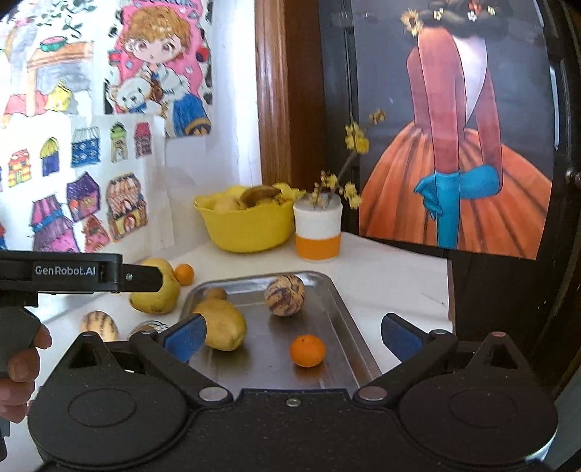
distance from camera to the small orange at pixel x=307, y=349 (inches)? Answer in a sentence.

The range from the camera to the small orange at pixel x=307, y=349 is 10 inches.

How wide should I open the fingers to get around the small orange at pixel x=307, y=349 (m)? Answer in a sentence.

To fit around the small orange at pixel x=307, y=349, the fingers should spread 0.03 meters.

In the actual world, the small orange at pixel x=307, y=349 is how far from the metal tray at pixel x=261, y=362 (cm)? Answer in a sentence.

The real-world distance between the small orange at pixel x=307, y=349 and the metal tray at pixel x=261, y=362 is approximately 5 centimeters.

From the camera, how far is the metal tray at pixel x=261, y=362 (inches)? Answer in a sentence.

The camera is separated from the metal tray at pixel x=261, y=362 by 10 inches.

